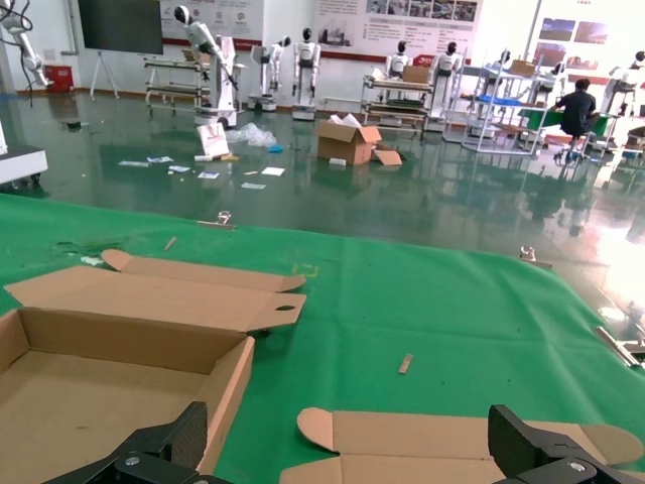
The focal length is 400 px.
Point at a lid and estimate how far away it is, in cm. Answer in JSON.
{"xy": [124, 262], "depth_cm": 58.6}
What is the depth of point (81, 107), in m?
5.331
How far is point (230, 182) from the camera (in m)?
3.434
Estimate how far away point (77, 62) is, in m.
5.647
